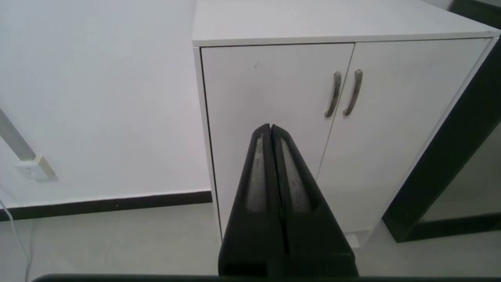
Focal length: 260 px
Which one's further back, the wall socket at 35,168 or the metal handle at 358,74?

wall socket

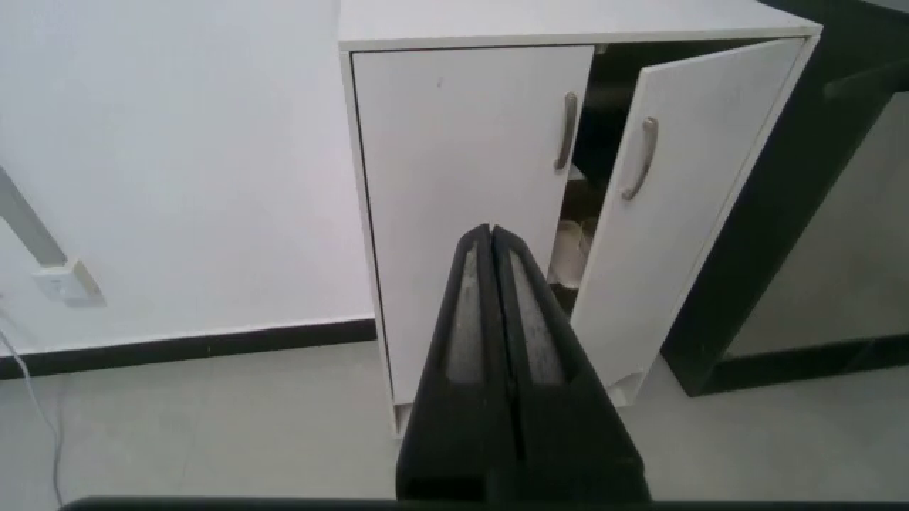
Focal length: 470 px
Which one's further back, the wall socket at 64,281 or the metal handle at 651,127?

wall socket

